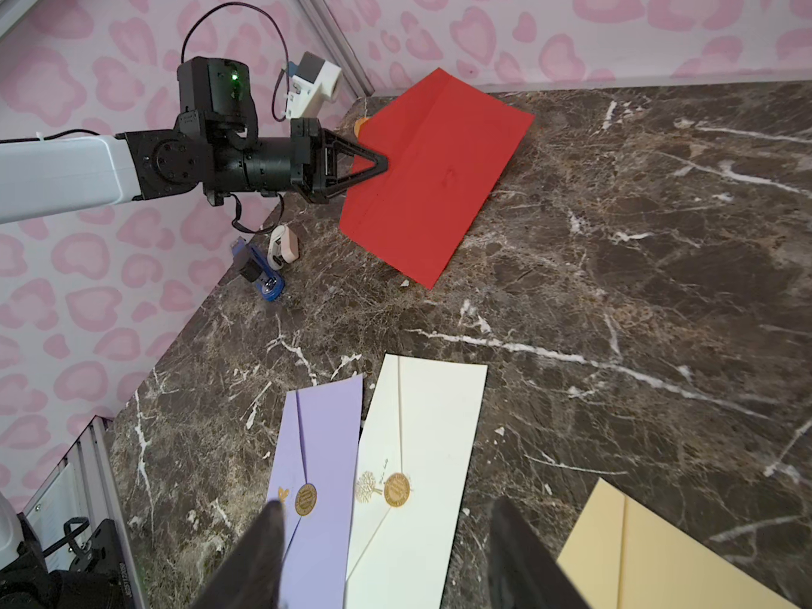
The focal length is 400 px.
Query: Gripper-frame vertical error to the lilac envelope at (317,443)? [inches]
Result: Go 8.8in down.
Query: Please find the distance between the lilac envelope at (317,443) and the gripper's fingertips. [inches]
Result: My estimate: 13.2in.
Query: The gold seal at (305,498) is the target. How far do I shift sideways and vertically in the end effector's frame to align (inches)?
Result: Shift 3.0in left and 9.7in down.
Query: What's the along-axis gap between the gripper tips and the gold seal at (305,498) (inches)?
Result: Approx. 7.9in.
